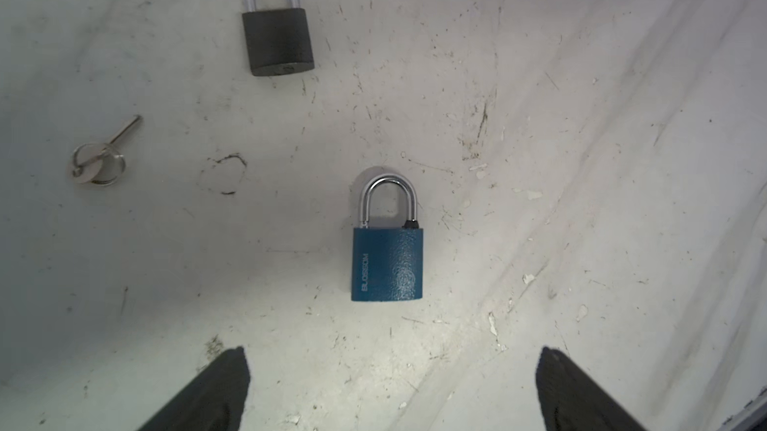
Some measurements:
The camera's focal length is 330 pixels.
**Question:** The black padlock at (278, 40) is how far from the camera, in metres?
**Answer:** The camera is separated from the black padlock at (278, 40) by 0.169 metres.

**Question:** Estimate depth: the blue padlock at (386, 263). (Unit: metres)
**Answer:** Relative to the camera, the blue padlock at (386, 263) sits at a depth of 0.169 metres.

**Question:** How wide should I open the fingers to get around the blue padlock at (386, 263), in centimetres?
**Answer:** A gripper closing on the blue padlock at (386, 263) needs an opening of about 3.6 centimetres.

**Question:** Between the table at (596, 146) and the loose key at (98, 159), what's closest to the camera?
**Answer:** In the depth comparison of the table at (596, 146) and the loose key at (98, 159), the closer one is the loose key.

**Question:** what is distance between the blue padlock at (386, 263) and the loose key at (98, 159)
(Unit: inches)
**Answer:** The distance separating the blue padlock at (386, 263) and the loose key at (98, 159) is roughly 5.8 inches.

